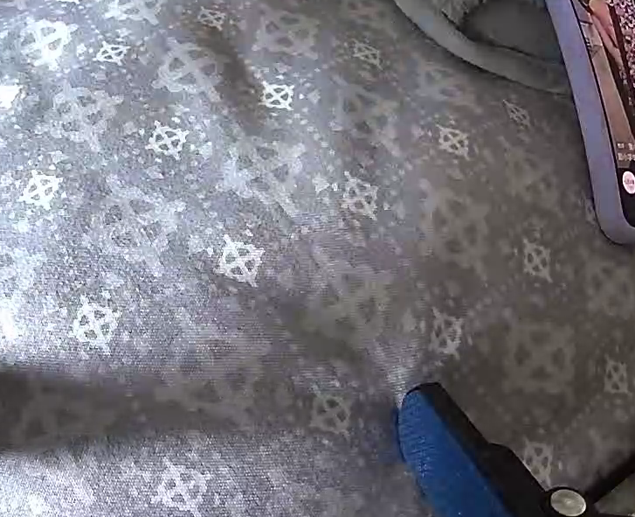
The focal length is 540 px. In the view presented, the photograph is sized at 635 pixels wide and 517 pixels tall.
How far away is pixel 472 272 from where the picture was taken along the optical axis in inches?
5.99

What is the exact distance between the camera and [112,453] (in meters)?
0.111

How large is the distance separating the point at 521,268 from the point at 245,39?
0.386 feet

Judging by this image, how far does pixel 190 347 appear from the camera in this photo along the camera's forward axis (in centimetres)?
12.7

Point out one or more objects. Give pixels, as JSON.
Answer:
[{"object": "phone", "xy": [623, 50]}]

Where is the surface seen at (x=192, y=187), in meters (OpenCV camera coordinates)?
(-0.034, -0.020, 0.147)

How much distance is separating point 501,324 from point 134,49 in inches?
5.70

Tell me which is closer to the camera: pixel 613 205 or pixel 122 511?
pixel 122 511

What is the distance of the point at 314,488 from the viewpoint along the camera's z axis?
0.117 metres

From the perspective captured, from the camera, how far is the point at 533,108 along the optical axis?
189mm

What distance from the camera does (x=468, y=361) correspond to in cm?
13.9

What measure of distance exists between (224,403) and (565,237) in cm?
11.6

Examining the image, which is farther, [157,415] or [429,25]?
[429,25]

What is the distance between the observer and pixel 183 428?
118 mm

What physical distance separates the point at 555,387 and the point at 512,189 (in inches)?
2.50

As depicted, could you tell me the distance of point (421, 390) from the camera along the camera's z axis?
0.384 feet

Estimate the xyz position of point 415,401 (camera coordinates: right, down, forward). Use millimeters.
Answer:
(23, 31, 117)

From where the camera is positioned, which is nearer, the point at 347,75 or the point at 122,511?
the point at 122,511
